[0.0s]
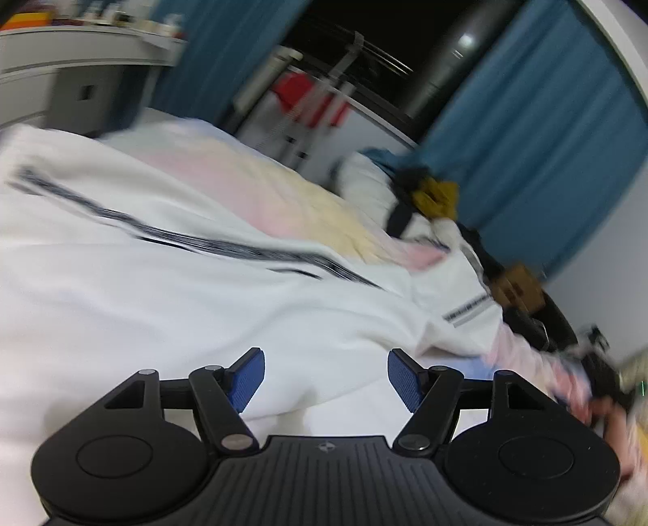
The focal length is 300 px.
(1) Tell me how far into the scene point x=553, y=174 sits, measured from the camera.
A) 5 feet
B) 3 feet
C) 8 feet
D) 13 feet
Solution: A
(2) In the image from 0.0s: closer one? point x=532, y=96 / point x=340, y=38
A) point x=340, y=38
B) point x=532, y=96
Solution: B
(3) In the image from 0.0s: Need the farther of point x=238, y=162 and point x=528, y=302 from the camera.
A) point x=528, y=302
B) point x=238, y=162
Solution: A
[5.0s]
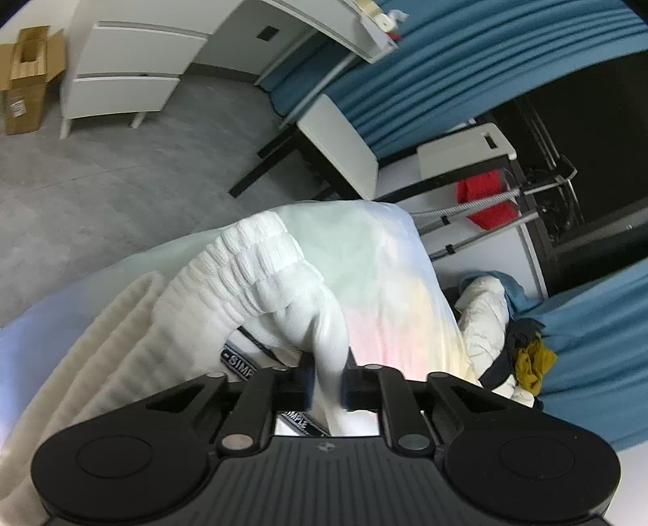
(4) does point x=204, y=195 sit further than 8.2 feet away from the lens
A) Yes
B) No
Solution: B
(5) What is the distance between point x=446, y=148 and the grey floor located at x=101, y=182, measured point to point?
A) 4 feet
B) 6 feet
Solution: A
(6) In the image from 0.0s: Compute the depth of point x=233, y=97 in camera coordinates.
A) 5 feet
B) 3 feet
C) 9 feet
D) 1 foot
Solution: A
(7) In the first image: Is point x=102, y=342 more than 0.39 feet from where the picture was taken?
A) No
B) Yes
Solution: B
